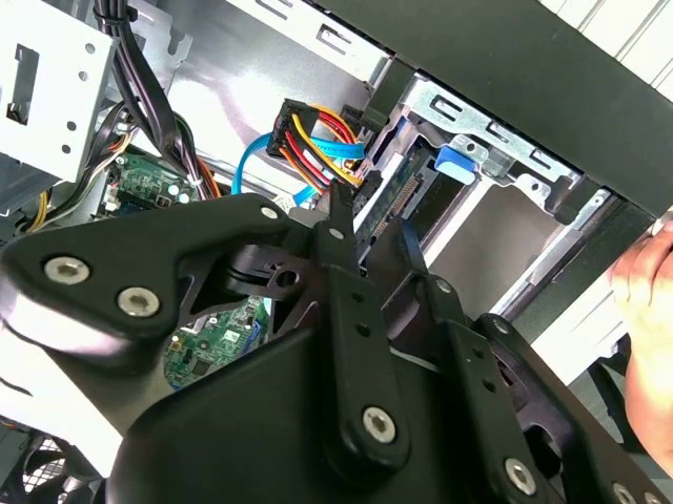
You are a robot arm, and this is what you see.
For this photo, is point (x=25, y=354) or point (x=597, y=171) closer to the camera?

point (x=25, y=354)

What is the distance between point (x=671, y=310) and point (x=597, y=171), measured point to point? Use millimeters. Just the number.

275

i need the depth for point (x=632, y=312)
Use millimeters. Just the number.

381

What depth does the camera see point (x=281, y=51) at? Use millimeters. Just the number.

292

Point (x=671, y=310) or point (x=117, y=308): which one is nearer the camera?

point (x=117, y=308)

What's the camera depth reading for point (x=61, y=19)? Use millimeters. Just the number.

138

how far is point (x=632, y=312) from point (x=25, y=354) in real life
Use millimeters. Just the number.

455

